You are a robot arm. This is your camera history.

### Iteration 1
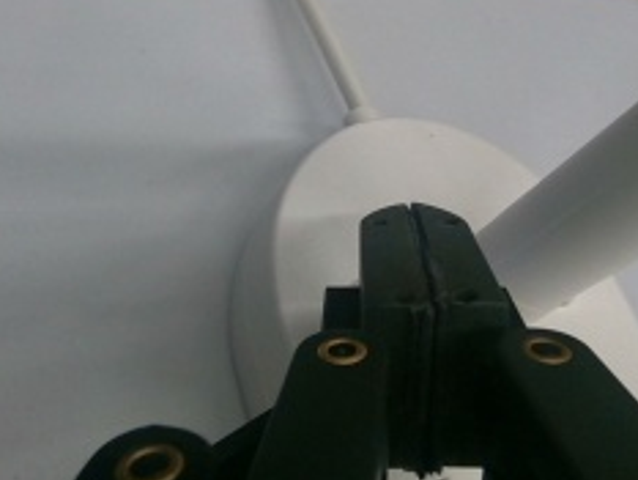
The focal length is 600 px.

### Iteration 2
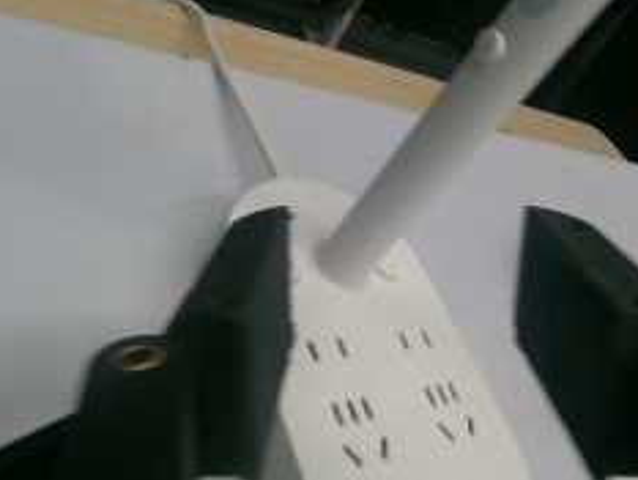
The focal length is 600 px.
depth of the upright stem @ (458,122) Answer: 0.188 m
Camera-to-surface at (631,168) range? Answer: 0.627 m
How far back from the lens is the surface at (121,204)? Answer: 0.255 m
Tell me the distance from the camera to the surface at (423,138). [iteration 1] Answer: 0.153 m
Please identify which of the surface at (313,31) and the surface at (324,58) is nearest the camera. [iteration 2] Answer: The surface at (324,58)
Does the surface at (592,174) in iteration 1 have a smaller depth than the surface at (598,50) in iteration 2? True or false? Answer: True
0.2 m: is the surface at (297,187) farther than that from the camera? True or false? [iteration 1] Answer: False
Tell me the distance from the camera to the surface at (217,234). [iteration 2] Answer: 0.270 m
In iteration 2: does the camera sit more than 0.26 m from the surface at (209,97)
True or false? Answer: True
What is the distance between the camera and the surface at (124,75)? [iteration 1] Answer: 0.163 m
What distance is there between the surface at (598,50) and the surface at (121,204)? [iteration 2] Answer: 1.496 m
